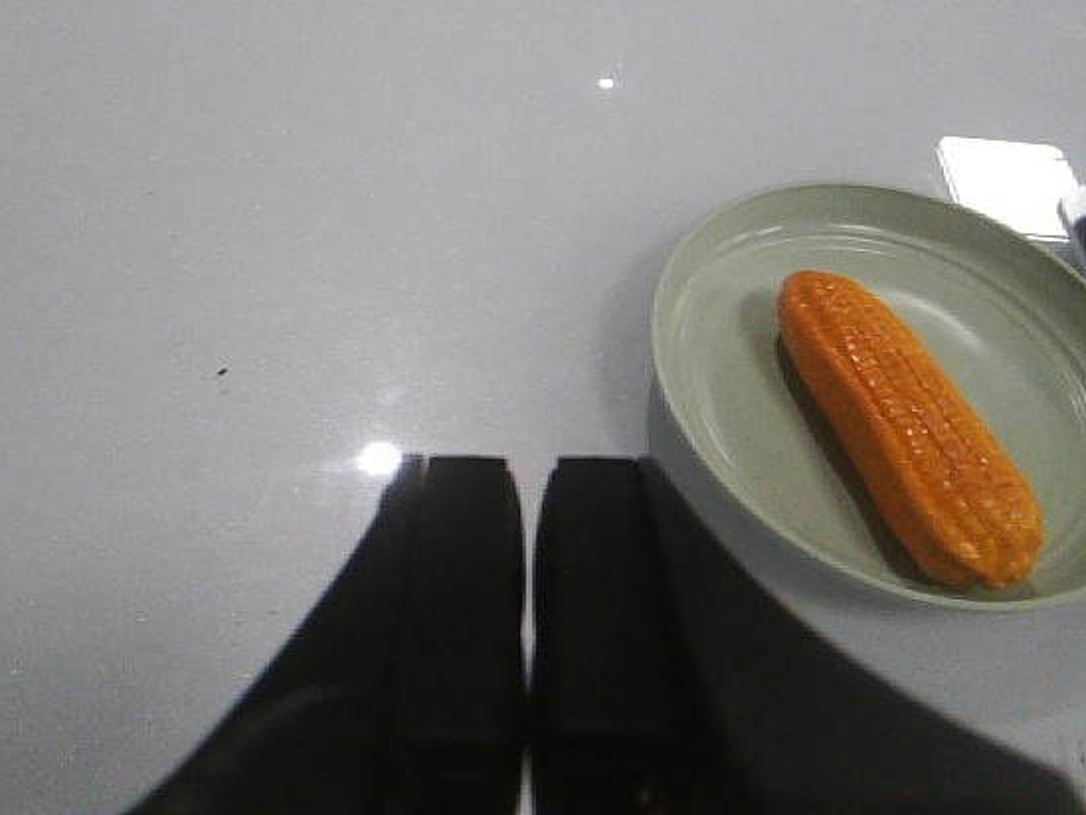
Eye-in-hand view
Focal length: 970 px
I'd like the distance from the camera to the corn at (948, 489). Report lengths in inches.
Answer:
12.5 in
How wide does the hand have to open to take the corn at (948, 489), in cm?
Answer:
4.4 cm
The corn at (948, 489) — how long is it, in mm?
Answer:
134 mm
